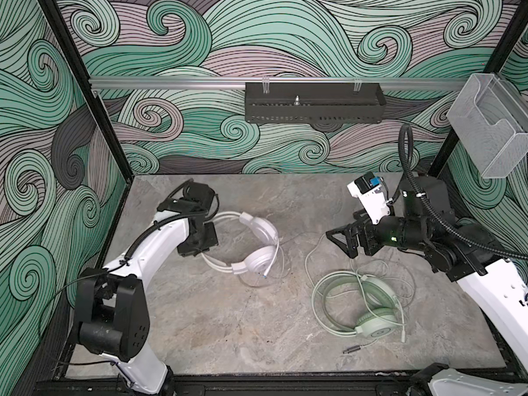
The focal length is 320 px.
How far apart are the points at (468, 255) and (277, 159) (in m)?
0.853
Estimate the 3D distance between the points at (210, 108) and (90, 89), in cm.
36.6
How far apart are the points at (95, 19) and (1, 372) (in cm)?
87.7
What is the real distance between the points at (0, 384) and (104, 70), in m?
0.838
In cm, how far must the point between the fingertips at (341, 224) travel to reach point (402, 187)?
19.6
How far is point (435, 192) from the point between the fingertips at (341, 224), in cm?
23.5
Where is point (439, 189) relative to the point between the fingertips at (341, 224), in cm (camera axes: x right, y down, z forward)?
10.4, -6.8, -20.3
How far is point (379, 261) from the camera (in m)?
1.000
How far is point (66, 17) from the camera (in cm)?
85.5
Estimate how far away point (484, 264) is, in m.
0.443
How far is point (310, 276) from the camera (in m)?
0.964
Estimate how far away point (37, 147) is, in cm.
78.9
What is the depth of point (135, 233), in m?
1.080
